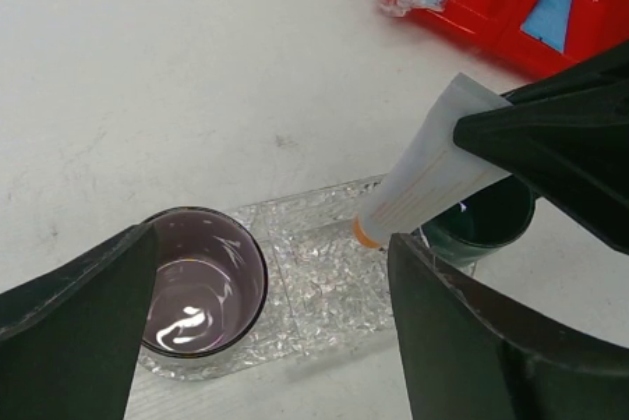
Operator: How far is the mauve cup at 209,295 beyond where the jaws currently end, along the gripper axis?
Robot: about 10.1cm
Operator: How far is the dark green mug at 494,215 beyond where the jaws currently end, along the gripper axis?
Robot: about 16.4cm
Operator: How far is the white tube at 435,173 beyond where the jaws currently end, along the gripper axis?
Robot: about 8.2cm
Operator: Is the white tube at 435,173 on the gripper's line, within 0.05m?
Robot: no
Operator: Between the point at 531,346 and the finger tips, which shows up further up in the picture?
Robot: the finger tips
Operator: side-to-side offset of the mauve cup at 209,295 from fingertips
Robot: left: 5.3cm
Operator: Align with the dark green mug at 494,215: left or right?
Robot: right
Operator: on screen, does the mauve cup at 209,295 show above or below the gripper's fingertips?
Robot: below
